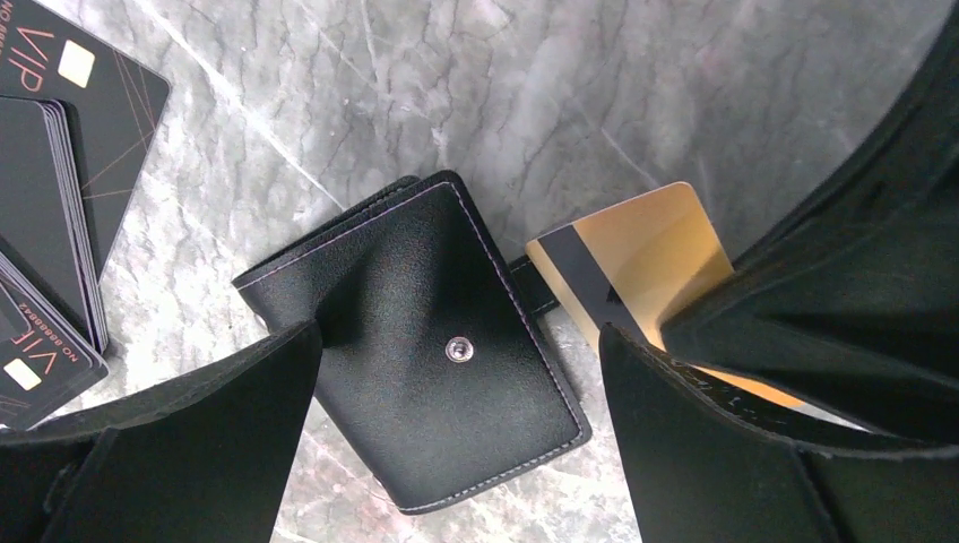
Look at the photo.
### Moving the card holder @ (445, 393) toward the black card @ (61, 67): up or down, as seen in the picture?
A) down
B) up
B

### Would the black card need to be nudged right or left to be horizontally centred in the image?
A) right
B) left
A

### which direction does the card holder @ (445, 393) need to be dragged to reach the black card, right or left?
A) right
B) left
B

